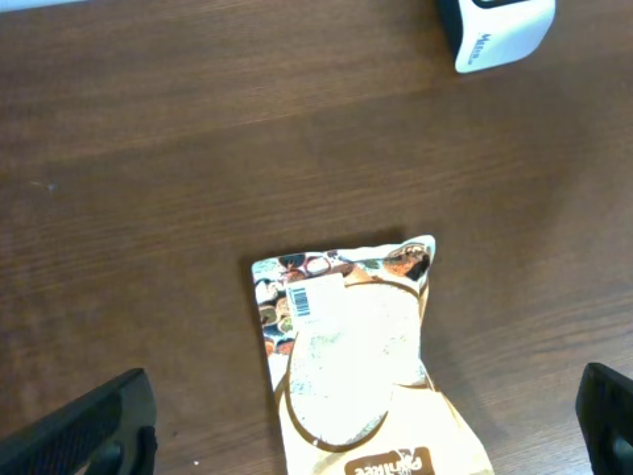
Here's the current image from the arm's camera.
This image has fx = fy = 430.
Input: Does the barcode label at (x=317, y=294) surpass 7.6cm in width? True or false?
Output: False
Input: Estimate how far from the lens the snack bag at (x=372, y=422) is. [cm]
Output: Roughly 34cm.
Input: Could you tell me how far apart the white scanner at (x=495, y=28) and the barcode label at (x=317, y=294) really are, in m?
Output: roughly 0.28m
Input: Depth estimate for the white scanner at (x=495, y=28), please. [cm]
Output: Maybe 37cm.
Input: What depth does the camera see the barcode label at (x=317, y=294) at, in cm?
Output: Close to 36cm.
